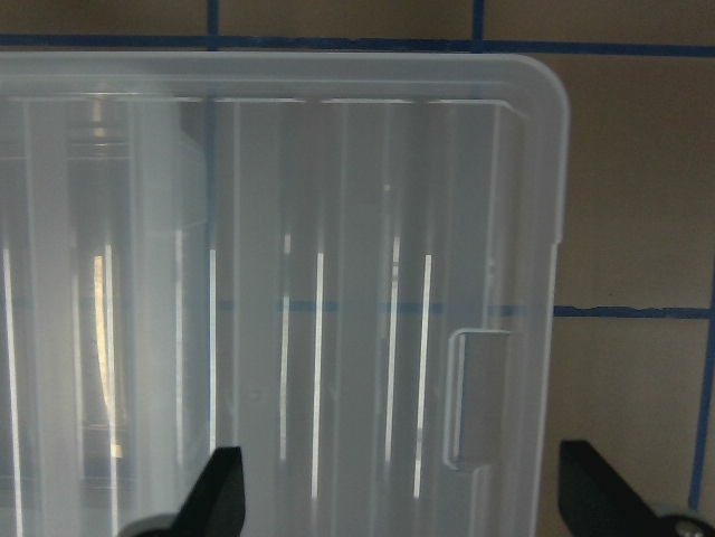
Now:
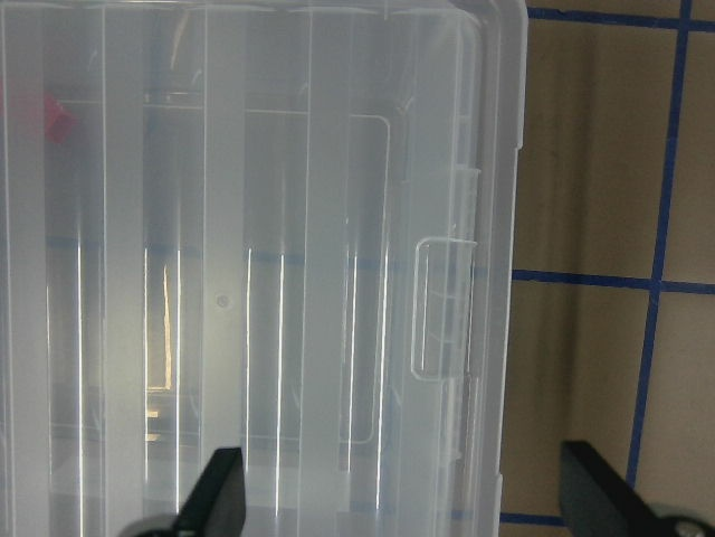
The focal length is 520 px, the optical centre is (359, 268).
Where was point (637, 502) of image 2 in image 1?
on the gripper
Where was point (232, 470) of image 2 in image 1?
on the gripper
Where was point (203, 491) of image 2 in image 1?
on the gripper
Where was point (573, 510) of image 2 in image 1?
on the gripper
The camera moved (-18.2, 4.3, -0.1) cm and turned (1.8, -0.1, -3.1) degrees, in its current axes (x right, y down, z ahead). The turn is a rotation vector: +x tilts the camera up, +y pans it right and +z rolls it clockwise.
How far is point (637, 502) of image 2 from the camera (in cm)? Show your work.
Match in image 1: it moves with the camera, so can't triangulate
Depth: about 11.2 cm
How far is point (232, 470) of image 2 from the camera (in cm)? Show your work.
Match in image 1: it moves with the camera, so can't triangulate
Depth: about 13.4 cm
